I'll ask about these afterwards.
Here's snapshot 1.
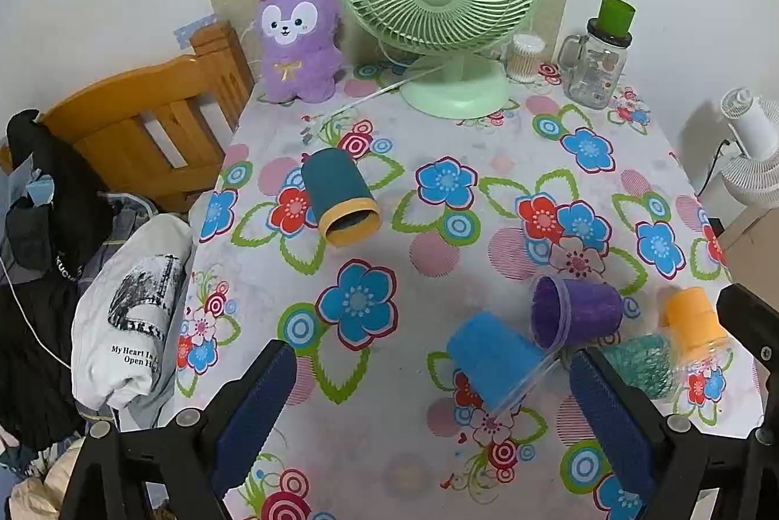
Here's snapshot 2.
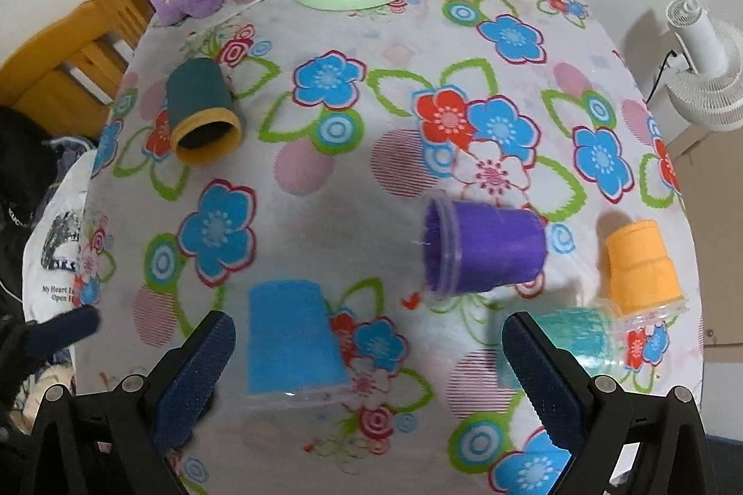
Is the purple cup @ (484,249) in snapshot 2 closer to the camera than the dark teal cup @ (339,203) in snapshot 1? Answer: Yes
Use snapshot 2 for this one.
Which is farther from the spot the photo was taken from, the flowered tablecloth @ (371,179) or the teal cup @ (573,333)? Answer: flowered tablecloth
